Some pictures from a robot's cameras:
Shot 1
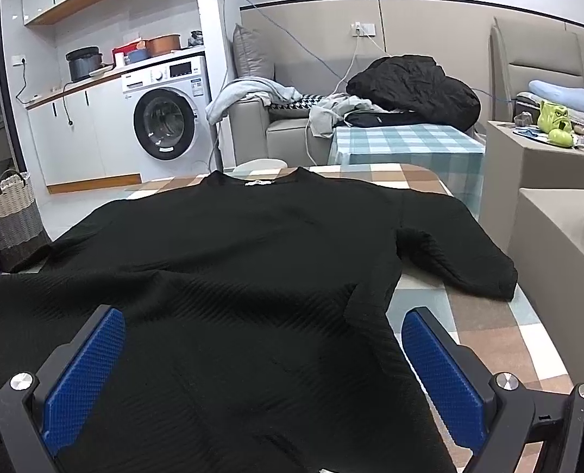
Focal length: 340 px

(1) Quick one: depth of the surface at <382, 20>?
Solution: ~2.41 m
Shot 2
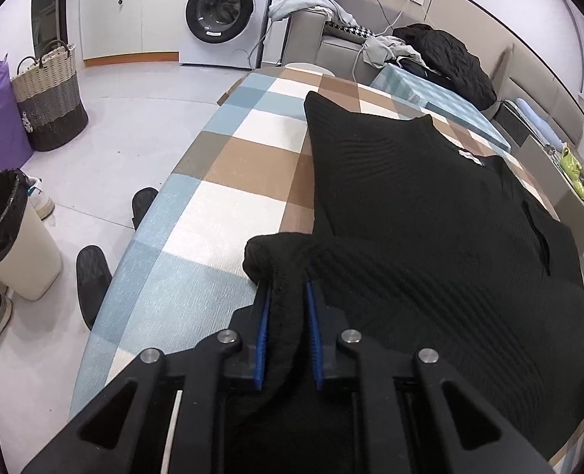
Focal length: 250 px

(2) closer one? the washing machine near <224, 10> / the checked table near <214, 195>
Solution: the checked table
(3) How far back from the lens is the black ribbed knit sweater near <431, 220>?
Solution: ~0.21 m
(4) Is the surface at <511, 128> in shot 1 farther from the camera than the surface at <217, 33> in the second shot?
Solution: no
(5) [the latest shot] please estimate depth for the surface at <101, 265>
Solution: ~0.62 m
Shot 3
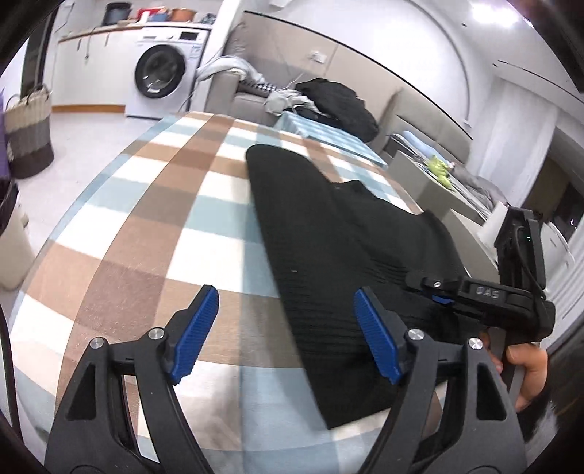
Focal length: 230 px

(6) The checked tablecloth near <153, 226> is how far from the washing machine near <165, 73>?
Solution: ~2.26 m
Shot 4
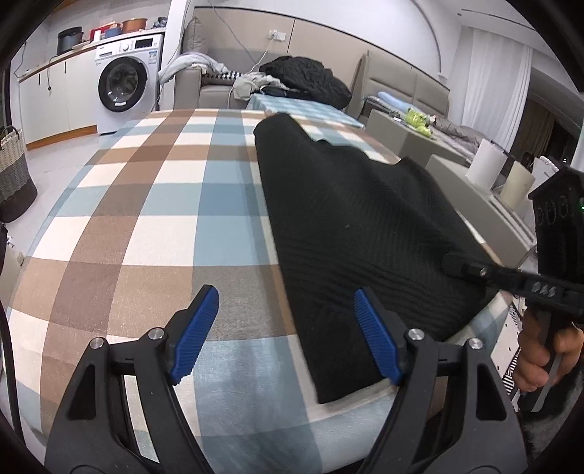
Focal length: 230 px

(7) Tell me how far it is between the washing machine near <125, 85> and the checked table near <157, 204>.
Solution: ~2.27 m
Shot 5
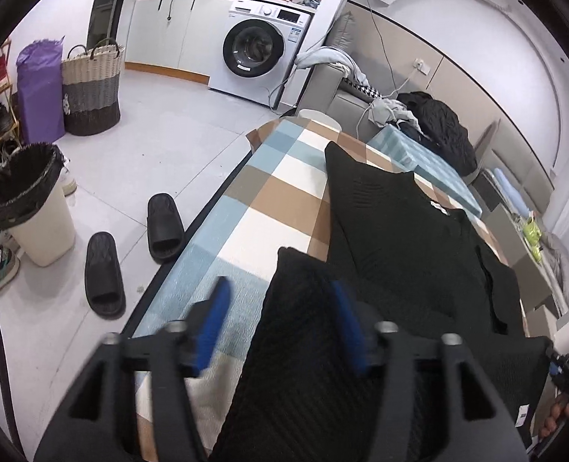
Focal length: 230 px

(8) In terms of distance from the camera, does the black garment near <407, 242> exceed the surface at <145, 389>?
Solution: yes
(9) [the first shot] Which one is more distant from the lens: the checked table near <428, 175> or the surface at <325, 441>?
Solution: the checked table near <428, 175>
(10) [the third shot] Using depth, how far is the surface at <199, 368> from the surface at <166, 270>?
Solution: ~0.09 m
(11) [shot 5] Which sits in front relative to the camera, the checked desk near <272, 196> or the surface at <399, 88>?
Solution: the checked desk near <272, 196>
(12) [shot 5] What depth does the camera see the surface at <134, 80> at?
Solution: ~1.67 m
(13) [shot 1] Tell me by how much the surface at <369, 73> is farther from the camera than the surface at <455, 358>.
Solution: ~1.99 m
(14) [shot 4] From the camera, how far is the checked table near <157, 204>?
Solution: ~0.23 m
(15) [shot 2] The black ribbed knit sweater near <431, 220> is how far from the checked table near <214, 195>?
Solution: ~0.20 m
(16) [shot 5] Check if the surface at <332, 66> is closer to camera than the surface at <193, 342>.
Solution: no
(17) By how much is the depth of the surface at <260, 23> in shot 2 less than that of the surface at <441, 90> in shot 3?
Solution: 1.00 m
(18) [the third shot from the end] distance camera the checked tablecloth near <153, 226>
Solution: ~0.21 m
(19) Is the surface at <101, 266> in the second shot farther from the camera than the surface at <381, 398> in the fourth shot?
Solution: yes
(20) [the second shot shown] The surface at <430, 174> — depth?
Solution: ~0.26 m
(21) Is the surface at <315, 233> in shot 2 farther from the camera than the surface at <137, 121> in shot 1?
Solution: no
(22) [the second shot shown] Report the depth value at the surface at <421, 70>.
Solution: ~1.16 m
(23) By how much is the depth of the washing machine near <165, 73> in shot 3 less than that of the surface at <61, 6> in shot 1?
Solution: 0.63 m
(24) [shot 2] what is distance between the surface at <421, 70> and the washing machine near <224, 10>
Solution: ~1.51 m
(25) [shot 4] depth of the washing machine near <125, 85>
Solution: ~1.41 m
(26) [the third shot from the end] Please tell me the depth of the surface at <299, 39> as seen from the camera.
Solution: ~1.98 m
